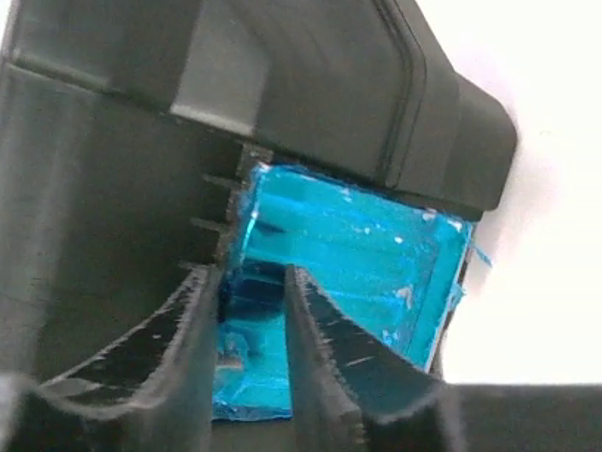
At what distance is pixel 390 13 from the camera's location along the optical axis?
0.184m

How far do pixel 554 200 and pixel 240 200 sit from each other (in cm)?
14.8

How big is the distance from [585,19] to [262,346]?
0.649 feet

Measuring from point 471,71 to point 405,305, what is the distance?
15.1 cm

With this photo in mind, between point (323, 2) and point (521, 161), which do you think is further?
point (521, 161)

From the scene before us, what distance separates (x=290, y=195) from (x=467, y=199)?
0.094 m

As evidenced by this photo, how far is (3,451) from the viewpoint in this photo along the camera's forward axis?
31mm

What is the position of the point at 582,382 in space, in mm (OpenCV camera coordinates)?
(105, 59, 225)

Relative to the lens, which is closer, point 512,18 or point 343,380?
point 343,380

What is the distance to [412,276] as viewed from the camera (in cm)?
18.4

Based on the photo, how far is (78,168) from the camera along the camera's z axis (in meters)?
0.140

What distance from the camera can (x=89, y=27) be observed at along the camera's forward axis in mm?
132

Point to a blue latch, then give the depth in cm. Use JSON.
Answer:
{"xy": [365, 253], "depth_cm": 17.6}

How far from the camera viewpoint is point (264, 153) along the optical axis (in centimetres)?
16.4

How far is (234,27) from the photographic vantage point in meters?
0.149

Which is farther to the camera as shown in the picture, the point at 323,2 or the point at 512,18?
the point at 512,18

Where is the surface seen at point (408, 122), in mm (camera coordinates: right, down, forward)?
(34, -33, 186)

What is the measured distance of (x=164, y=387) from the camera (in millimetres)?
73
